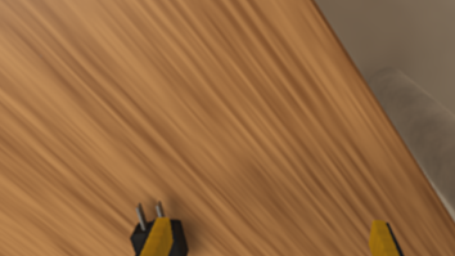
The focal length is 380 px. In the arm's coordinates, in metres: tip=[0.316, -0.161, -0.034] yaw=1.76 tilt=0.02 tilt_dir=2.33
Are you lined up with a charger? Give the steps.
Charger: pixel (178, 237)
Spot straight below the gripper: (269, 170)
Gap right in the image: about -0.058 m
Gap up in the image: about -0.041 m
Image right, in the arm's axes = (cos(yaw), sin(yaw)) = (cos(1.76), sin(1.76)) = (-0.188, 0.982)
Image up, in the arm's axes = (-sin(yaw), cos(yaw)) = (-0.982, -0.188)
Move = gap right * image right + gap up * image up = -0.058 * (-0.188, 0.982) + (-0.041) * (-0.982, -0.188) = (0.051, -0.049) m
Target = tip + move = (0.316, -0.161) + (0.051, -0.049) = (0.367, -0.210) m
Distance to move = sqrt(0.051^2 + (-0.049)^2) = 0.071 m
Lined up (within 0.02 m)? 0.071 >= 0.02, so no
